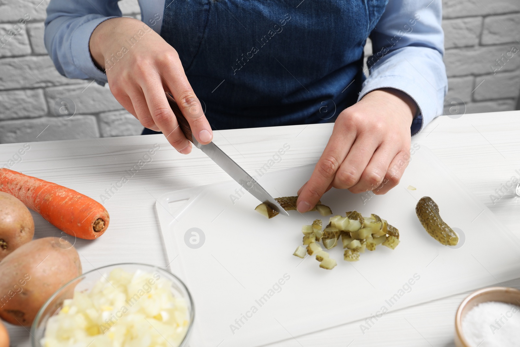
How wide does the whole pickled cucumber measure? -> Approximately 1.9 centimeters.
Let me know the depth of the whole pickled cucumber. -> Approximately 49.4 centimeters.
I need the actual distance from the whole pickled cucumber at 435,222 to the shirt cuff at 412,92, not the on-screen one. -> Approximately 18.6 centimeters.
